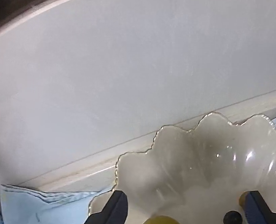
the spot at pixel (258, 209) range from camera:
78 mm.
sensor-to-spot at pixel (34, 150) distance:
239 mm.
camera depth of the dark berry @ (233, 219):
181 mm.
